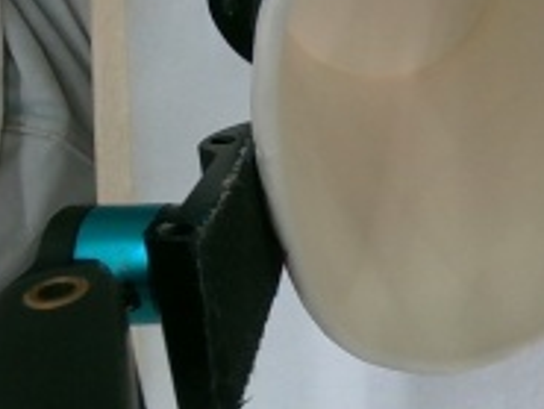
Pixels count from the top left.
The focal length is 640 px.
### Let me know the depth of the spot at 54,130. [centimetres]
32.9 cm, roughly.

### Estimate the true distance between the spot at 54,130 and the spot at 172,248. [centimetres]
About 27.1 cm apart.

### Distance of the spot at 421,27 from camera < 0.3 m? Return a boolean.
True

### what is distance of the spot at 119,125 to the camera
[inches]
Approximately 9.7 in.

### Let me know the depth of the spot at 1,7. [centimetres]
Maybe 33.9 cm.

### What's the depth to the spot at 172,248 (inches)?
Close to 3.0 in.

